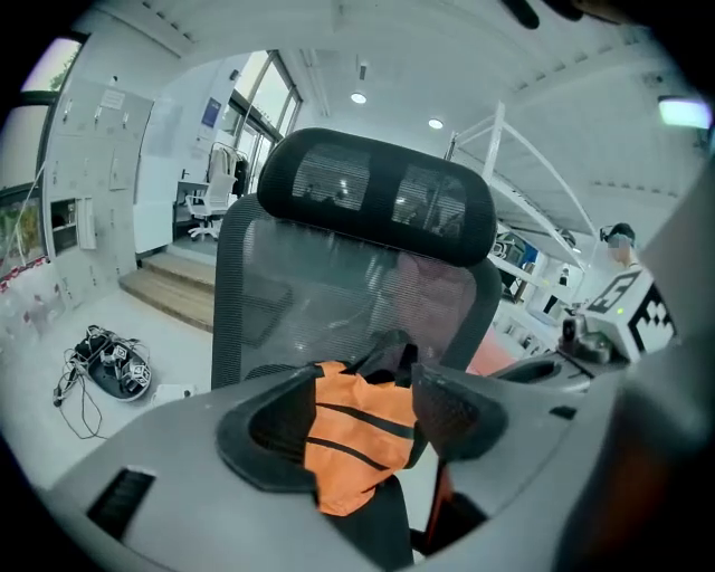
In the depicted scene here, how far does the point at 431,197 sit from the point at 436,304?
18.5cm

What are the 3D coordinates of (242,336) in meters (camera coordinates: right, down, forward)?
(-0.212, 0.095, 0.259)

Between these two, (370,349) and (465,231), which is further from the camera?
(370,349)

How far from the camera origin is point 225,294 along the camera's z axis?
247 millimetres

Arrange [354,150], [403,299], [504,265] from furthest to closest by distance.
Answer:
[504,265] > [403,299] > [354,150]

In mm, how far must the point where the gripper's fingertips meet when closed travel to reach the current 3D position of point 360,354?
197

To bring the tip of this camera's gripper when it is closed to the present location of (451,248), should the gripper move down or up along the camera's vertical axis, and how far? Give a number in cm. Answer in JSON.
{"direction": "up", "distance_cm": 10.9}

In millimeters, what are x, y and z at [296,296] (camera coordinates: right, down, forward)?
(-106, 20, 267)

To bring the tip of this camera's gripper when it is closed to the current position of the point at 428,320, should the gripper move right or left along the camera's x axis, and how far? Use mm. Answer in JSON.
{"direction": "right", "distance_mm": 118}

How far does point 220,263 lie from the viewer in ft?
0.800

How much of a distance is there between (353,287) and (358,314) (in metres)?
0.047

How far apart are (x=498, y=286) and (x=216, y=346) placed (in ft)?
1.767

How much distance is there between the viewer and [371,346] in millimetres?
292

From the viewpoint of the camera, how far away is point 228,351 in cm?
24.8

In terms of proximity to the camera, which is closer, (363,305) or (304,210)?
(304,210)

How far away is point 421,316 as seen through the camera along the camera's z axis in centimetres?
29.7

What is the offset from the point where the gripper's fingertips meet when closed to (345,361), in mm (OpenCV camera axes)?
(-36, 87, 180)

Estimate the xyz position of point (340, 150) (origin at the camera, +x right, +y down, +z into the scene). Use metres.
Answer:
(-0.031, -0.201, 0.212)

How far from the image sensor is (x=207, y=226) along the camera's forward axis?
2.068 m

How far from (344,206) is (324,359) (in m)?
0.262

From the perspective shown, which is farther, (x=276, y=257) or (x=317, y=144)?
(x=276, y=257)

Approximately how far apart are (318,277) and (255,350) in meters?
0.186

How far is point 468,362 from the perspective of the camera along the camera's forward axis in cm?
28.0

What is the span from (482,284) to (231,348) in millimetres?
486

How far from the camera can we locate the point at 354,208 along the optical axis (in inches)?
9.44

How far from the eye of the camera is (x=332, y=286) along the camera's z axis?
0.275 meters

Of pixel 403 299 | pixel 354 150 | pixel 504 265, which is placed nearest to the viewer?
pixel 354 150
